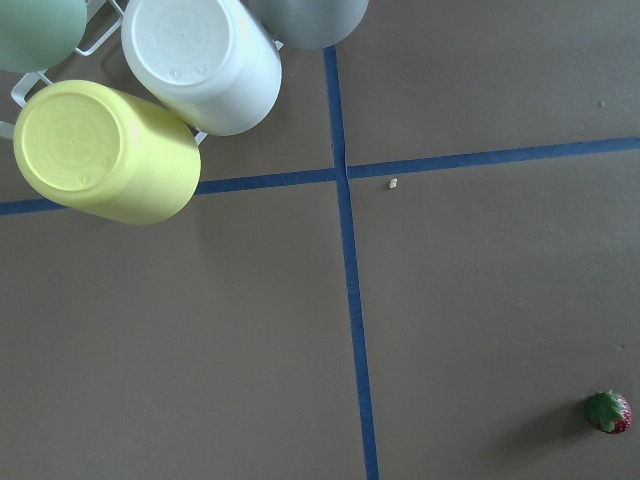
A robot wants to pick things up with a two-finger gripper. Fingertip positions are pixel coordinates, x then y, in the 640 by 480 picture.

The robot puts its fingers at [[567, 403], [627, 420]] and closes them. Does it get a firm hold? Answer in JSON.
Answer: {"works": true}

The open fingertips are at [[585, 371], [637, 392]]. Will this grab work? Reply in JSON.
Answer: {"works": false, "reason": "slips"}

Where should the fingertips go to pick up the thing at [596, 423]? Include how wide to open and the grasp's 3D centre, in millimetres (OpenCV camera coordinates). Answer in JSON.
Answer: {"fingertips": [[564, 390], [632, 427]], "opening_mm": 62, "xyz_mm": [216, 129, 359]}

